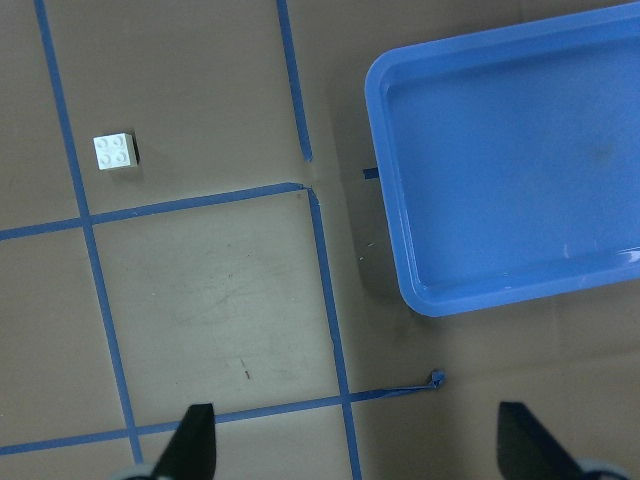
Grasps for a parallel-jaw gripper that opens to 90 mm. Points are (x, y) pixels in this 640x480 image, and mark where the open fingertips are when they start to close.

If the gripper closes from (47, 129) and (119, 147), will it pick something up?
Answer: No

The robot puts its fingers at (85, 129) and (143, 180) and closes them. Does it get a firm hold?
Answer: Yes

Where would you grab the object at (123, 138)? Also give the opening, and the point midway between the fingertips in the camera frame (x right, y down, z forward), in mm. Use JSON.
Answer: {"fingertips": [[90, 156], [143, 148]], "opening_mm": 55, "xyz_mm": [-214, -90, 478]}

